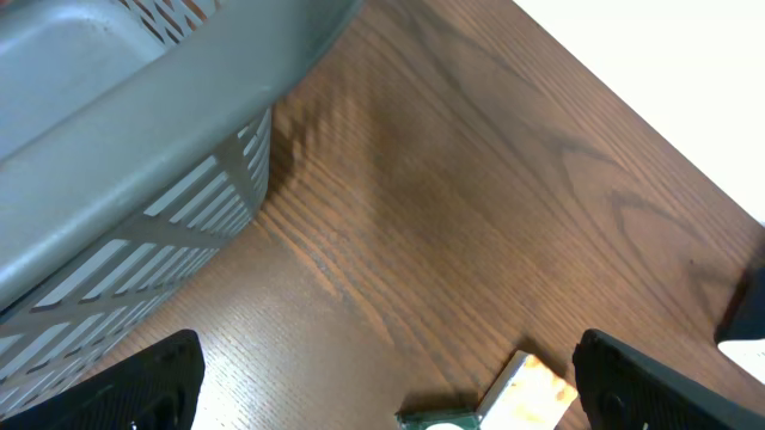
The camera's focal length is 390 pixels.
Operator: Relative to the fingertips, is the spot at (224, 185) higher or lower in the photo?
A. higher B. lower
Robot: A
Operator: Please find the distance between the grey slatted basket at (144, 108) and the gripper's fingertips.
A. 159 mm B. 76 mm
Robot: B
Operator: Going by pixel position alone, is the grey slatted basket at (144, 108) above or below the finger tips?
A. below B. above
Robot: B
